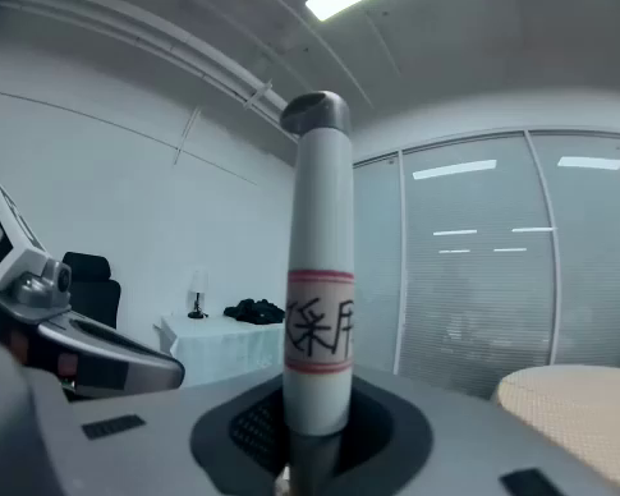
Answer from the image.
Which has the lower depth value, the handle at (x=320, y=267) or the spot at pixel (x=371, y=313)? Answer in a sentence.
It looks like the handle at (x=320, y=267) is nearer.
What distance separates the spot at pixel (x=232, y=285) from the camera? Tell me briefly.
5.6ft or so.
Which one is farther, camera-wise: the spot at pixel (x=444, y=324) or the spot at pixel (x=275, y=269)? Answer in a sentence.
It's the spot at pixel (x=275, y=269).
